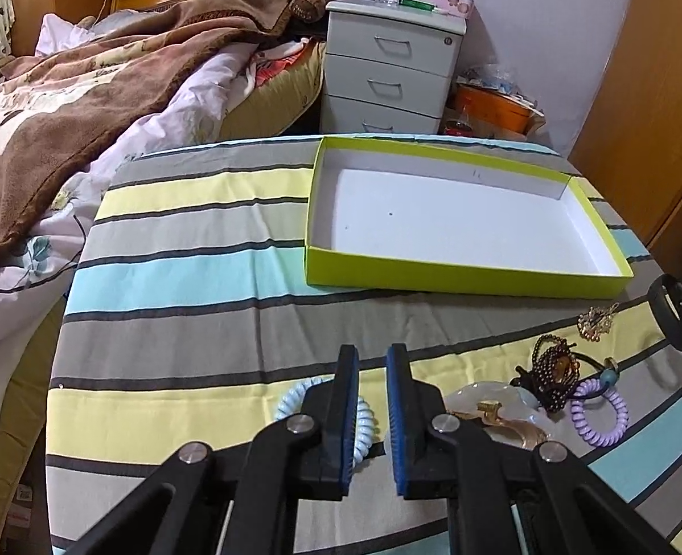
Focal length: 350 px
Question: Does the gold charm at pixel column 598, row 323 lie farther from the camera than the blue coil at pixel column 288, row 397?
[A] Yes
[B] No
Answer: A

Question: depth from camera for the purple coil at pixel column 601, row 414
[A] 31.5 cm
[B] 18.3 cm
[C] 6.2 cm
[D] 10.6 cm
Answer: B

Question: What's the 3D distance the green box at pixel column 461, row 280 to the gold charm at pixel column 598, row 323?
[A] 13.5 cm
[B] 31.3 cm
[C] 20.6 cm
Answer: A

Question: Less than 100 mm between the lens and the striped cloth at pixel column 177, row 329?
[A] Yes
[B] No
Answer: B

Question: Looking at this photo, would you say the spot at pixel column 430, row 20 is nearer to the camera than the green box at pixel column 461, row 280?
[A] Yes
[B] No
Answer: B

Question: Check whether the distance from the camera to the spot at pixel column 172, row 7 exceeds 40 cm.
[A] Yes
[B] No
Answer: A

